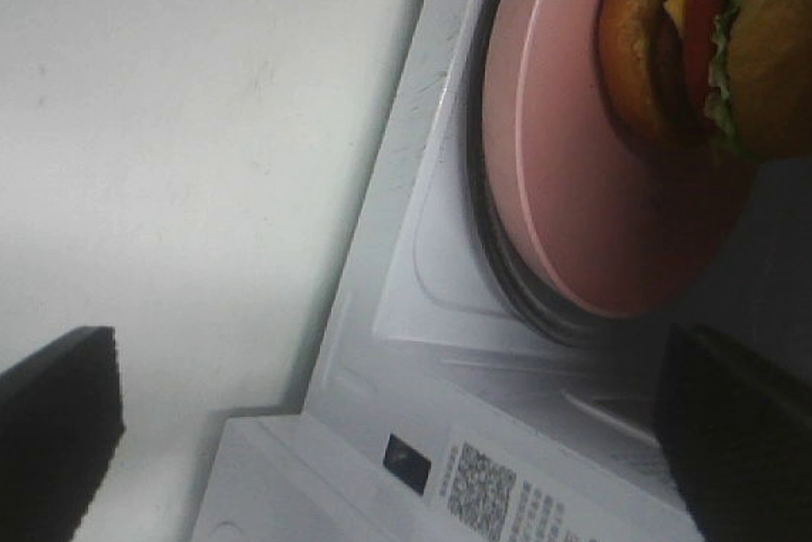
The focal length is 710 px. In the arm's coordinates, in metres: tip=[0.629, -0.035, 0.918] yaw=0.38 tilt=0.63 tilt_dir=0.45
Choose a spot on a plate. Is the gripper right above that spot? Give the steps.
Plate: at (589, 164)
Going straight down, the gripper lands at: (94, 159)
Offset right in the image ≈ 0.202 m
Offset up in the image ≈ -0.022 m
Image right, in the arm's axes = (cos(yaw), sin(yaw)) = (cos(0.38), sin(0.38)) = (0.929, 0.371)
Image up, in the arm's axes = (-sin(yaw), cos(yaw)) = (-0.371, 0.929)
Move = offset right × image right + offset up × image up = 0.202 × (0.929, 0.371) + (-0.022) × (-0.371, 0.929) = (0.196, 0.055) m
Target = tip + move = (0.629, -0.035) + (0.196, 0.055) = (0.825, 0.020) m
Distance to move = √(0.196² + 0.055²) = 0.204 m
Lined up (within 0.02 m)? 0.204 ≥ 0.02, so no
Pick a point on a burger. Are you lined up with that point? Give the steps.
Burger: at (731, 22)
Going straight down, the gripper lands at: (94, 159)
Offset right in the image ≈ 0.203 m
Offset up in the image ≈ 0.046 m
Image right, in the arm's axes = (cos(yaw), sin(yaw)) = (cos(0.38), sin(0.38)) = (0.929, 0.371)
Image up, in the arm's axes = (-sin(yaw), cos(yaw)) = (-0.371, 0.929)
Move = offset right × image right + offset up × image up = 0.203 × (0.929, 0.371) + 0.046 × (-0.371, 0.929) = (0.172, 0.118) m
Target = tip + move = (0.629, -0.035) + (0.172, 0.118) = (0.801, 0.083) m
Distance to move = √(0.172² + 0.118²) = 0.209 m
Lined up (within 0.02 m)? 0.209 ≥ 0.02, so no
